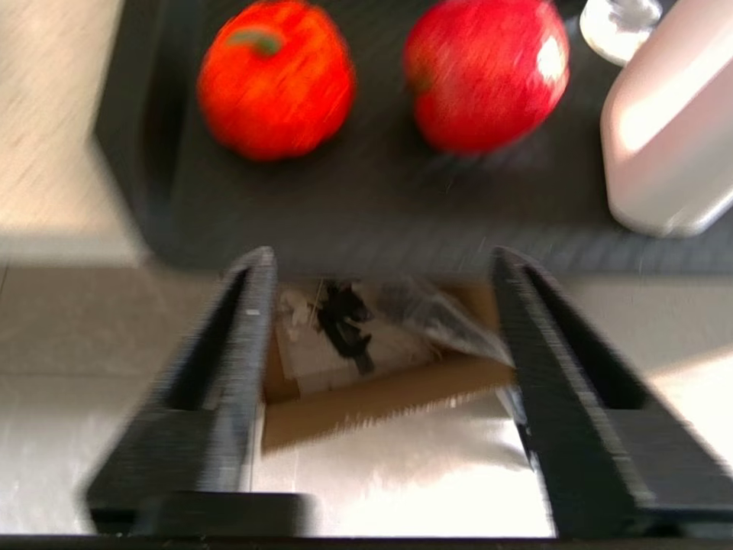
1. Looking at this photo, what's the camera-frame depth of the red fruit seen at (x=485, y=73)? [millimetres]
The camera is 239 millimetres from the red fruit seen at (x=485, y=73).
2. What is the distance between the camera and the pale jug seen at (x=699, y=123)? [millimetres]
223 millimetres, roughly.
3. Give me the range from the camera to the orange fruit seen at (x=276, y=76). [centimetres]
Somewhere near 24.9 centimetres.
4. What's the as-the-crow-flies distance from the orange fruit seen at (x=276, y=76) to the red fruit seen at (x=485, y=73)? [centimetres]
I'd say 10.3 centimetres.
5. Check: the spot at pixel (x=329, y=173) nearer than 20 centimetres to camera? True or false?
false
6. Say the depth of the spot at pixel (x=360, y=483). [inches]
40.3 inches or so.
